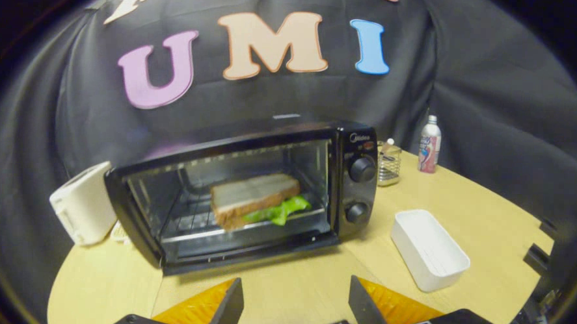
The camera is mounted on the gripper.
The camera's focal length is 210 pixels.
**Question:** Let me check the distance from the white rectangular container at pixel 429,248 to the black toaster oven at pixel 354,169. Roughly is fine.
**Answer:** ~0.18 metres

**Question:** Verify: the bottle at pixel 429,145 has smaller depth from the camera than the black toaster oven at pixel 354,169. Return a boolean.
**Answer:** false

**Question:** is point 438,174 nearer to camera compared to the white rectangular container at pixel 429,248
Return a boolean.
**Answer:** false

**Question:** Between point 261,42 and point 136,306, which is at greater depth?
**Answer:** point 261,42

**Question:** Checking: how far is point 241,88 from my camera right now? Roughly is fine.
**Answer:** ~0.65 metres

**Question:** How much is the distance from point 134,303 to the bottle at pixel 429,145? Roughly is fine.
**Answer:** ~0.80 metres

